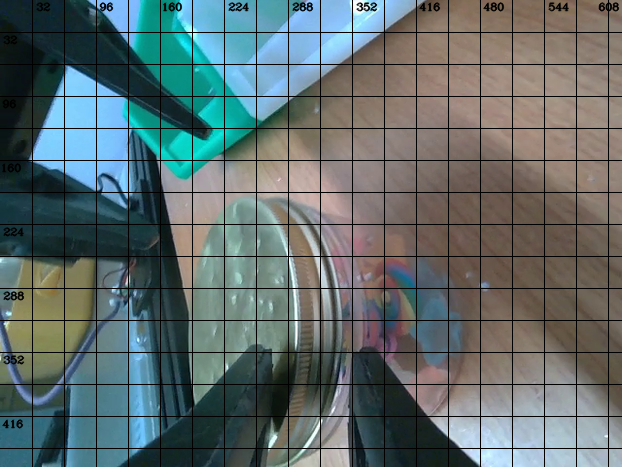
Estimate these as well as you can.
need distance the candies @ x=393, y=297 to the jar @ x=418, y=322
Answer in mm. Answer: Approximately 14 millimeters.
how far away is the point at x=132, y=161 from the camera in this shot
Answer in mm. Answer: Approximately 642 millimeters.
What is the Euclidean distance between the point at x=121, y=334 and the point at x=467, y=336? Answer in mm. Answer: Approximately 478 millimeters.
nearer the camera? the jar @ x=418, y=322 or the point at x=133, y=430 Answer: The jar @ x=418, y=322.
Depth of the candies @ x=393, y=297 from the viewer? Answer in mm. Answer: Approximately 114 millimeters.
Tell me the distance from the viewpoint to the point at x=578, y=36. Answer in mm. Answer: Approximately 118 millimeters.
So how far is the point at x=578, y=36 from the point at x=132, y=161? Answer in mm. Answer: Approximately 654 millimeters.
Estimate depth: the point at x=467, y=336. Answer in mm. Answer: Approximately 130 millimeters.
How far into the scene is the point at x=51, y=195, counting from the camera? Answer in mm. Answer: Approximately 158 millimeters.
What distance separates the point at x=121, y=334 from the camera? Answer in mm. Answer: Approximately 490 millimeters.
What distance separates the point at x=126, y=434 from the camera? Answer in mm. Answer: Approximately 408 millimeters.
